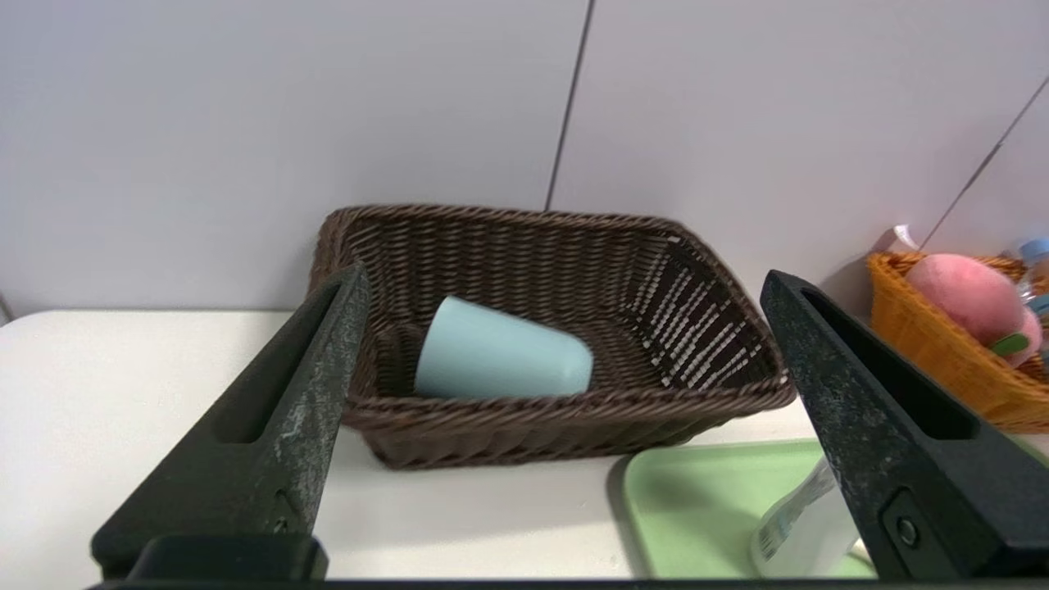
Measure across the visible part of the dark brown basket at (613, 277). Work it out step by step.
Physical span ≈ 18.5 cm
Edge pixels: (546, 213), (557, 458)
Apparent span = sqrt((557 - 546)^2 + (458 - 213)^2) = 245 px
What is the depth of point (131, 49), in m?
0.305
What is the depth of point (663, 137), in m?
0.403
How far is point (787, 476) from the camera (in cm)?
38.6
